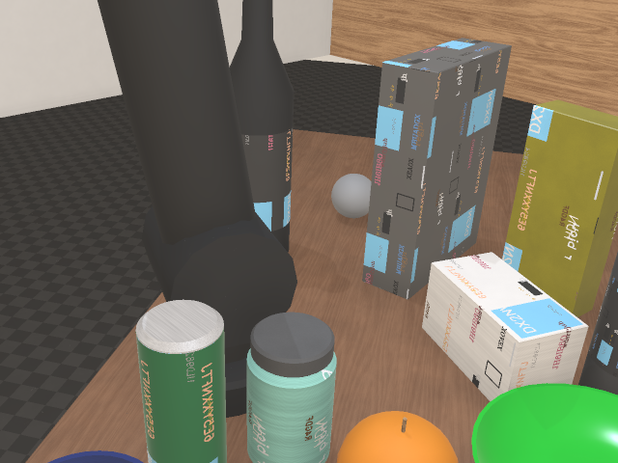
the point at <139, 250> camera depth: 2189 mm.
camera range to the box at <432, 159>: 610 mm.
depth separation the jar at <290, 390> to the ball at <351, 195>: 386 mm.
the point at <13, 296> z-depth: 1910 mm.
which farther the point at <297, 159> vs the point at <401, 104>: The point at <297, 159>.
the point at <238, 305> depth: 474 mm.
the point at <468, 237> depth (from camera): 762 mm.
